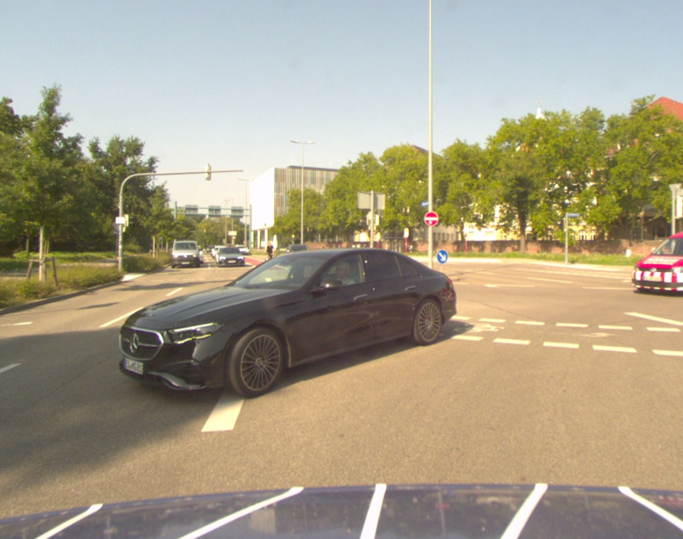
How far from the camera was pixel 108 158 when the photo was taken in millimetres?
73969

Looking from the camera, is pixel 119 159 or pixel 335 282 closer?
pixel 335 282

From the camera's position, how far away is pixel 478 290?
15.4 metres

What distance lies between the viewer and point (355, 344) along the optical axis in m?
5.59

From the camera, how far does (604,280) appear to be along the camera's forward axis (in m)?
17.4

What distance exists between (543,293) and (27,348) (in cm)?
1260

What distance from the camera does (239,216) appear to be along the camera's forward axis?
73967 millimetres

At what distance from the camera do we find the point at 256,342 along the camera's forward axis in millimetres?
5237

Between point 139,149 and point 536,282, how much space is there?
7590cm

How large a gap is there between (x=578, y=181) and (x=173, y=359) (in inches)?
2625

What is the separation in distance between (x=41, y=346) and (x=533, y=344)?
27.4 ft

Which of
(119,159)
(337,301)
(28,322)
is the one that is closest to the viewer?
(337,301)

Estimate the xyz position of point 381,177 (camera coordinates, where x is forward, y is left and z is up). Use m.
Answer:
(73.71, -6.75, 14.58)

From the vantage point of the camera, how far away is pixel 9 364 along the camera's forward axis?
751 centimetres

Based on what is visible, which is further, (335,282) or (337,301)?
(335,282)

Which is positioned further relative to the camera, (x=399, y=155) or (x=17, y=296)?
(x=399, y=155)

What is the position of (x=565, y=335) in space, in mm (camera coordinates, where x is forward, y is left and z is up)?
(7992, -3955, -1149)

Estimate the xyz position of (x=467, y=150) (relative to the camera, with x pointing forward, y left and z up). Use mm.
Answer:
(62376, -17481, 16233)

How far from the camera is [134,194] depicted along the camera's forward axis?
74616 mm

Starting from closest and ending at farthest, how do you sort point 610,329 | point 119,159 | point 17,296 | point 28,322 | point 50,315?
point 610,329, point 28,322, point 50,315, point 17,296, point 119,159

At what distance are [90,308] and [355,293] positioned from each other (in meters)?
10.4

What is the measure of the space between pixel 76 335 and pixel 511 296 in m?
10.8

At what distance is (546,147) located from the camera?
5438cm
